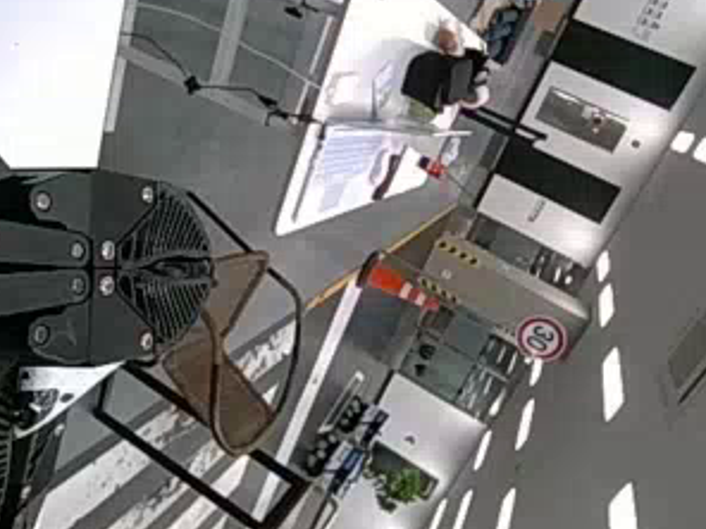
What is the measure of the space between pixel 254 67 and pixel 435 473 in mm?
8635

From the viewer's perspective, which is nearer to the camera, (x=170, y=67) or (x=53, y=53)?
(x=53, y=53)

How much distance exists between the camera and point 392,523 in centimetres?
857.1

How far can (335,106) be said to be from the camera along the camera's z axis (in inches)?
42.89

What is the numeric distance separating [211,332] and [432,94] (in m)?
0.875

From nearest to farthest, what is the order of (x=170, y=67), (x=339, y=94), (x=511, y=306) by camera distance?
(x=339, y=94) < (x=170, y=67) < (x=511, y=306)

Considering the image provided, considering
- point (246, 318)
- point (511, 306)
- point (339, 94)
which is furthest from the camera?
point (511, 306)

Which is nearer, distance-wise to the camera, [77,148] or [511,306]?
[77,148]

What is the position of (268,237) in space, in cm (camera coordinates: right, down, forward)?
(-45.4, -14.8, 281.3)

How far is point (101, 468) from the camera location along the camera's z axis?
2.552 m

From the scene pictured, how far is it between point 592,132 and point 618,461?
258.39 inches

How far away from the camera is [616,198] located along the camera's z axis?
29.180ft

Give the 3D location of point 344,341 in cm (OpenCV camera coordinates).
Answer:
(-8.6, 85.9, 571.6)

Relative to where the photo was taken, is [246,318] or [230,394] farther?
[246,318]

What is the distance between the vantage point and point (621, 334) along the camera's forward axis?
5.683 m

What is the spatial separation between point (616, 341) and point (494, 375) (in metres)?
3.840

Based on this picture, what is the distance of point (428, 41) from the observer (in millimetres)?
1389

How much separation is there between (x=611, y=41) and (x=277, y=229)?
30.937 feet

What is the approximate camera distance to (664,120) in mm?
8419

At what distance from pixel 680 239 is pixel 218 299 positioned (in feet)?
18.096

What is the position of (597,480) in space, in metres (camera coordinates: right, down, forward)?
(2.067, 1.829, 4.246)

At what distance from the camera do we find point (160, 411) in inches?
109.43

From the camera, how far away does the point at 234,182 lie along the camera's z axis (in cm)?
225.8
